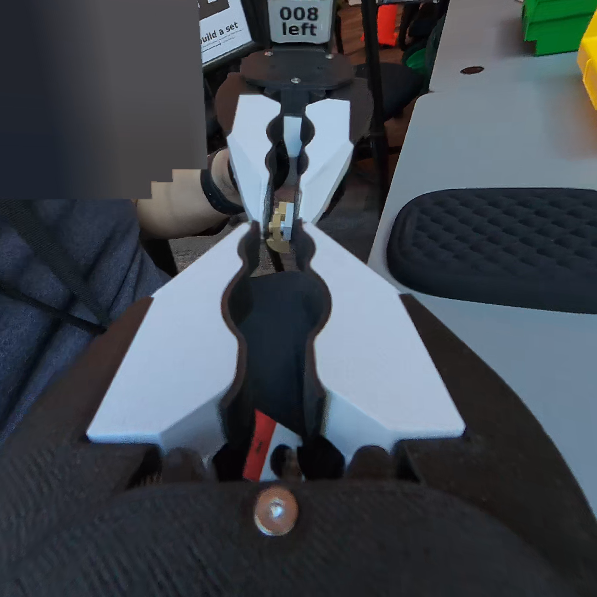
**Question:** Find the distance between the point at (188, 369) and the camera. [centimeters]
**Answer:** It's about 7.6 centimeters away.

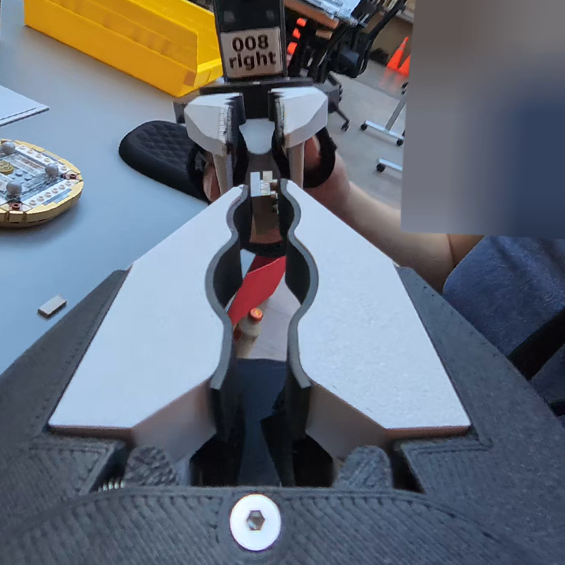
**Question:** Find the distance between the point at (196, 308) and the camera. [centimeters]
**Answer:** It's about 8.6 centimeters away.

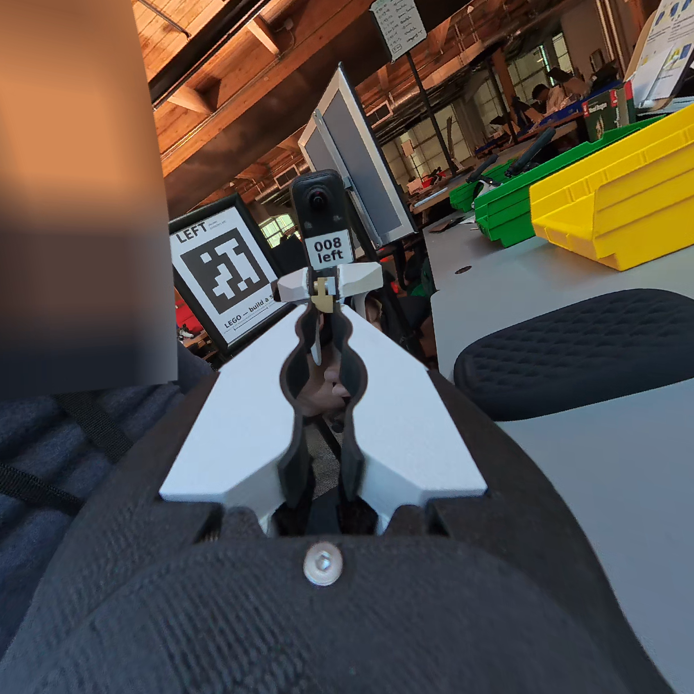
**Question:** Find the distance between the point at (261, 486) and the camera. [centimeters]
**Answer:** It's about 6.8 centimeters away.

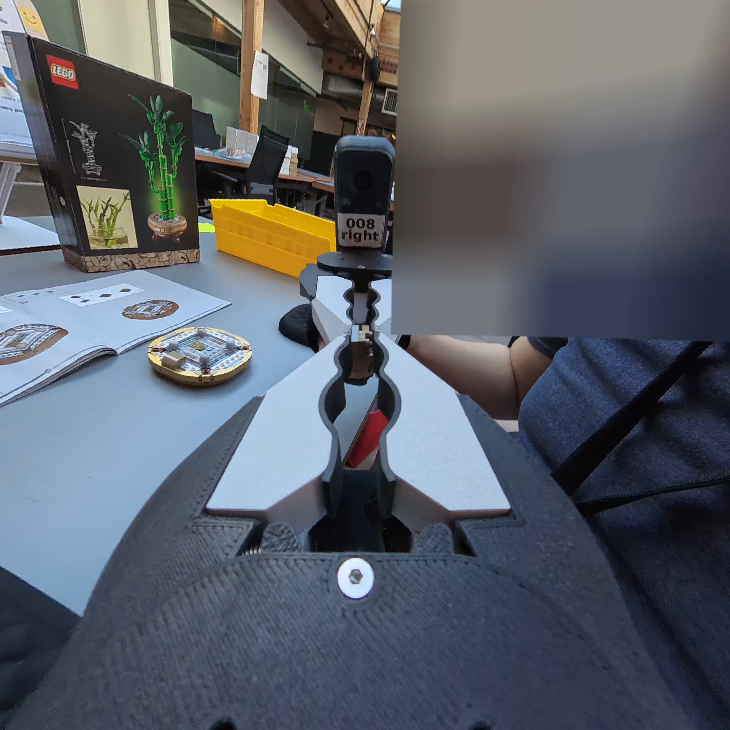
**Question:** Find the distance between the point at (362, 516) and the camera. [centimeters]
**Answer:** It's about 23.3 centimeters away.

